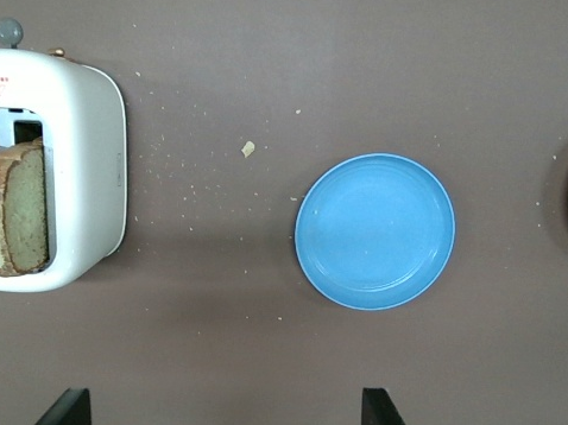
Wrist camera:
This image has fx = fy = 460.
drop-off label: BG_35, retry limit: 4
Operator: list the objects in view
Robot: toaster, bread slice, blue plate, crumbs, gripper tips
Operator: For this image, determine the depth of the white toaster at [86, 172].
Robot: I'd estimate 42.0 cm.
Operator: Can you measure the blue plate at [377, 230] to the white toaster at [86, 172]?
Robot: Approximately 35.2 cm.
Operator: Work out how far the surface at [507, 103] is from the camera's viewpoint.
Robot: Depth: 57.8 cm.
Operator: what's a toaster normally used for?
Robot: browning slices of bread
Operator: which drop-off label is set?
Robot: BG_35
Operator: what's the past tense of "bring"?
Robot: brought
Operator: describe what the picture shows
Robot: A top-down view of a grey-brown surface scattered with crumbs, with a white toaster holding bread on the left and a round blue plate right of centre.
